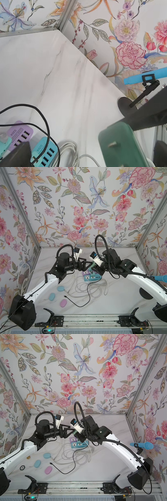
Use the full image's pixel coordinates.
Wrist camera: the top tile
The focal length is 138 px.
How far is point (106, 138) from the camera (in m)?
0.099
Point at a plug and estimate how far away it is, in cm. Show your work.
Pixel: (123, 158)
Edges: (105, 163), (143, 152)
Apparent size = √((143 − 105)² + (163 − 152)²) = 40 px
Actual size ≈ 2.6 cm
Depth = focal length × actual size ÷ apparent size = 138 × 2.6 ÷ 40 = 9.0 cm
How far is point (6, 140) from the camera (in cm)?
24.9
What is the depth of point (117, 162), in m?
0.090
